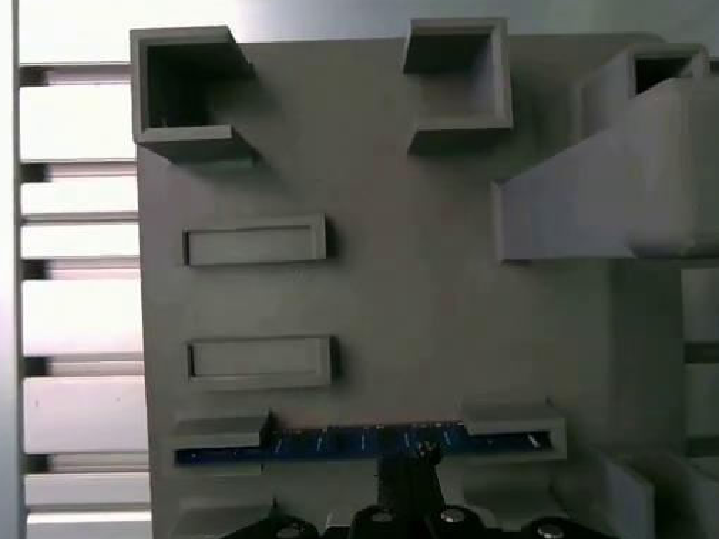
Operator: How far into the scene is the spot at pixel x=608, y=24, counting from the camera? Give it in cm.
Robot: 22.8 cm
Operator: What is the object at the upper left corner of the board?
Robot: It is a grey U-shaped holder with its open side facing right.
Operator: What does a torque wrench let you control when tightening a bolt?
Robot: How much turning force is applied.
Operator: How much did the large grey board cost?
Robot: Can't tell from the photo.
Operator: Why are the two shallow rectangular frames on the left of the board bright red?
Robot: They aren't red; they're grey.
